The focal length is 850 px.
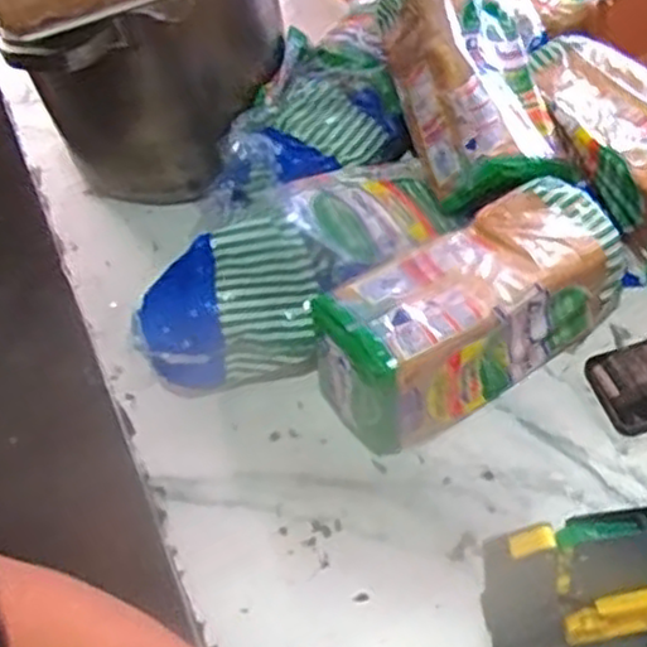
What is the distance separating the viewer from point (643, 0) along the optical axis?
0.96 meters

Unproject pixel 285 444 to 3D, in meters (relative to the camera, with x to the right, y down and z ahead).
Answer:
(-0.031, 0.102, 0.749)

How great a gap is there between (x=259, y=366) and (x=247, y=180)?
0.675 ft

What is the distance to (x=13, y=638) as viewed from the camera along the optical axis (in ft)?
1.11

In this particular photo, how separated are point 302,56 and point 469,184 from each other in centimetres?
25.7

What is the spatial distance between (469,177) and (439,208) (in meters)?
0.04

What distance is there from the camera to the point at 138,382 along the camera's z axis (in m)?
0.82

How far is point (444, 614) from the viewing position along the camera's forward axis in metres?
0.63

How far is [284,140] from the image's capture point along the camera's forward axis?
0.84 metres

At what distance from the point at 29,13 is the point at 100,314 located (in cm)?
29.7

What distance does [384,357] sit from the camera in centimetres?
64.3

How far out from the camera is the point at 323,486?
2.350ft

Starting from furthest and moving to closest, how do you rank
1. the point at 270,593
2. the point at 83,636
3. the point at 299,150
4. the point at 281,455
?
the point at 299,150
the point at 281,455
the point at 270,593
the point at 83,636

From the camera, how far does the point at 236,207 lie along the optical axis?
89.0 centimetres

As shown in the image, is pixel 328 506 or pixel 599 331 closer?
pixel 328 506

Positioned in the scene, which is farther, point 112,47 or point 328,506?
point 112,47

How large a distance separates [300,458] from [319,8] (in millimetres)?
872

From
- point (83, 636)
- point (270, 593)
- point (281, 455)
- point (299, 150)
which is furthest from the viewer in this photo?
point (299, 150)

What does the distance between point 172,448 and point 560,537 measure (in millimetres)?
373

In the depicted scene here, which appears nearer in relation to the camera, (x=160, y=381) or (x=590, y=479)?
(x=590, y=479)

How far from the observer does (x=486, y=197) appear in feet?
2.66

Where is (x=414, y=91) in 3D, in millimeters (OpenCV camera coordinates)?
(96, -247, 880)

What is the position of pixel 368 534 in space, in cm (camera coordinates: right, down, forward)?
(3.7, 16.3, 68.3)
